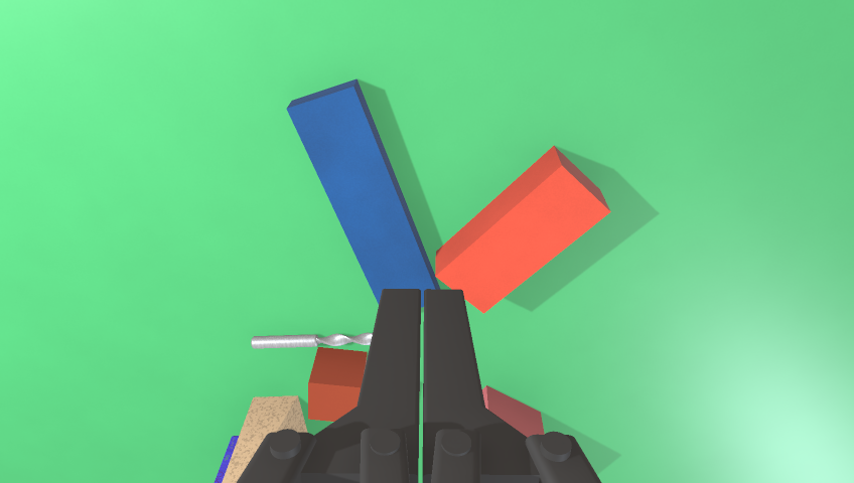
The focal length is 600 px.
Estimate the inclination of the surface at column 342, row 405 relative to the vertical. 90°
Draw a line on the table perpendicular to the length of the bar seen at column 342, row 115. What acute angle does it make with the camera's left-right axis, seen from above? 21°
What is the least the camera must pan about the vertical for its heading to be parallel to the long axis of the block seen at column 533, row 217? 40°
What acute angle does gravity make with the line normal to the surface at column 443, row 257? 90°
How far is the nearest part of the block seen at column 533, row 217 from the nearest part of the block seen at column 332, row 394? 7.7 centimetres
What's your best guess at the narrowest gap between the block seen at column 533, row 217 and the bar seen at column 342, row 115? 0.5 centimetres
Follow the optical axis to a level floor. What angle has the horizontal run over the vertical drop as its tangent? 32°
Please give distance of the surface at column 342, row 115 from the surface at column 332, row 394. 15.2 centimetres
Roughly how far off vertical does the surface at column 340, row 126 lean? 90°
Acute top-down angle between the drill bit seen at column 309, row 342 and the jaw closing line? 4°
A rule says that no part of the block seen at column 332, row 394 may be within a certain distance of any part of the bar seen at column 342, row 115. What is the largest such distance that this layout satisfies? 3.7 centimetres
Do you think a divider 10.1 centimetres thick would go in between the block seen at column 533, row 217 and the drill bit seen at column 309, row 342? No
